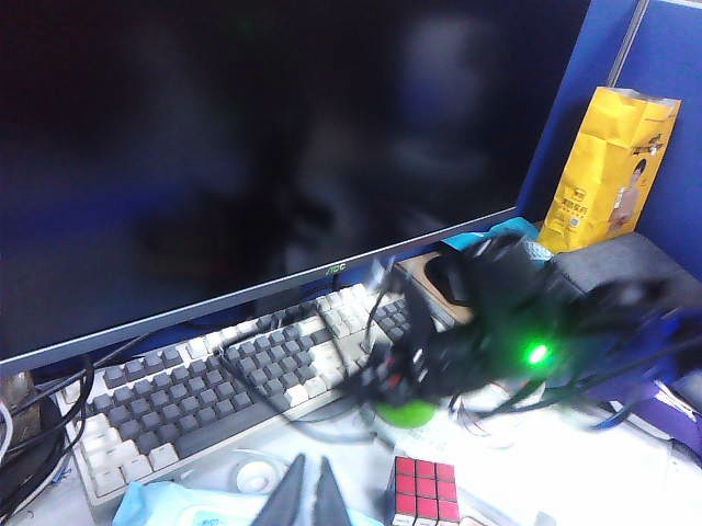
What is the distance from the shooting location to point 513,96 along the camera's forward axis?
1.783 ft

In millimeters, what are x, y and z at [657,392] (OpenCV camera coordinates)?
(356, 154, 599)

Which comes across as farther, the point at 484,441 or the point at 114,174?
the point at 484,441

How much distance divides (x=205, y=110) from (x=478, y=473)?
17.53 inches

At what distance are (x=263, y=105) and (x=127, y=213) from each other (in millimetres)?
120

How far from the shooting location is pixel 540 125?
23.97 inches

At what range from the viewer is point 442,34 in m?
0.43

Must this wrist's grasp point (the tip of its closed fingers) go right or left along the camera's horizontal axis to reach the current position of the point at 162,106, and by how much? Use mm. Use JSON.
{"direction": "left", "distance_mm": 115}

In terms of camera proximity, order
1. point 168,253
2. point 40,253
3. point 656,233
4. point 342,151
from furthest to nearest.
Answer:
point 656,233
point 342,151
point 168,253
point 40,253

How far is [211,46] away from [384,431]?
0.43 metres

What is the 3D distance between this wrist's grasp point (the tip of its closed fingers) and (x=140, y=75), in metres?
0.28

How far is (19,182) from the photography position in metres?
0.29

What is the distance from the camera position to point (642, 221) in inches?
35.38

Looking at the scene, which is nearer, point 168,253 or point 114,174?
point 114,174

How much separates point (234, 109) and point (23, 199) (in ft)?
0.46

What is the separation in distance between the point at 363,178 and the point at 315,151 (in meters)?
0.07

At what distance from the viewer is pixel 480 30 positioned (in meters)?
0.45

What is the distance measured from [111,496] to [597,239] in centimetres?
77.6

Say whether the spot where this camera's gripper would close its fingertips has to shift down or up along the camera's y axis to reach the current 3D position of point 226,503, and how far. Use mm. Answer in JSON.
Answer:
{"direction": "down", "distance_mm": 168}

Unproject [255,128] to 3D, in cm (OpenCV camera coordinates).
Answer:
(-7.7, -9.9, 36.2)

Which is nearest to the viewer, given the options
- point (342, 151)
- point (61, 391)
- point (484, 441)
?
point (342, 151)

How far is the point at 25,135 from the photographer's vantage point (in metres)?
0.28

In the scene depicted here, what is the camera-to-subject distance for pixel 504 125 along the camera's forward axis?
560mm

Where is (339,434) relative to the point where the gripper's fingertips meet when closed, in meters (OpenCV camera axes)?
(-0.014, 0.152, 0.461)

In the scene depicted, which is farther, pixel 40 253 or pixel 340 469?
pixel 340 469

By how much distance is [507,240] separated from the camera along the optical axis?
0.39 meters

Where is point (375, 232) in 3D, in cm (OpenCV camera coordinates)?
(1.6, -3.3, 52.0)
